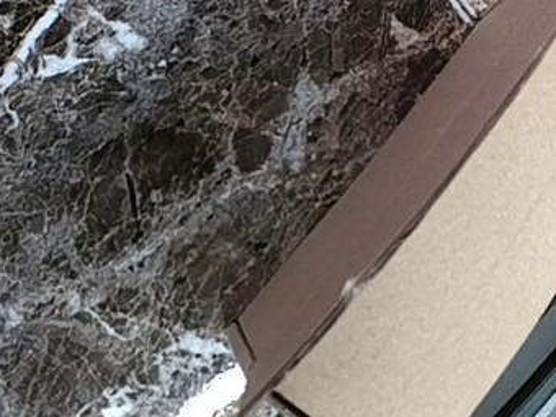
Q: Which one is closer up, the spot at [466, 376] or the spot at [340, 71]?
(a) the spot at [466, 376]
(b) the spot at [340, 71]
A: a
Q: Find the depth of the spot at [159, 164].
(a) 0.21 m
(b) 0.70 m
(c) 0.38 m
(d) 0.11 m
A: a
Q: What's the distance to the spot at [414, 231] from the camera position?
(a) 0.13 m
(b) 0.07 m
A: a
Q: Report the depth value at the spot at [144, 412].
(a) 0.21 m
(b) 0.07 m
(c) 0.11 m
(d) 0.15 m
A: a
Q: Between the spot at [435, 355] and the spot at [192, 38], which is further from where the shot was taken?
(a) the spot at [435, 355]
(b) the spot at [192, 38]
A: b
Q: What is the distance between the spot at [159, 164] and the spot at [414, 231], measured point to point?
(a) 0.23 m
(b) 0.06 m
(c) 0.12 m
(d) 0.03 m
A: c
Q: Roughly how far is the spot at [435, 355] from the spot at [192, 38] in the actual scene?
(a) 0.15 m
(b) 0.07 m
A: a
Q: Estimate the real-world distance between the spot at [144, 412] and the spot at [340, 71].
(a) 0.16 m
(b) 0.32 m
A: a
